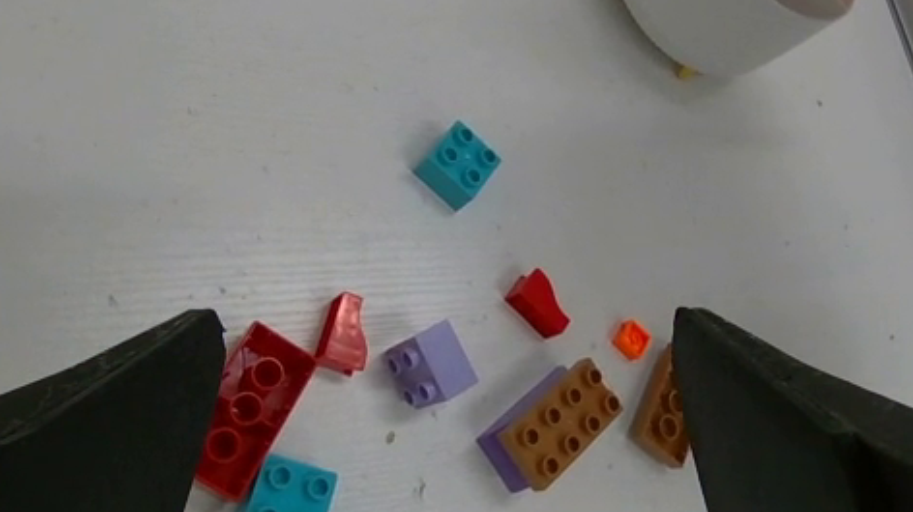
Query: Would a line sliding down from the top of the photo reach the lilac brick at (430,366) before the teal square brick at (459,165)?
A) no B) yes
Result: A) no
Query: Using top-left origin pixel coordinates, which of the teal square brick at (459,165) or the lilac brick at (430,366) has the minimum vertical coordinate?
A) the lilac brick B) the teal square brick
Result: B) the teal square brick
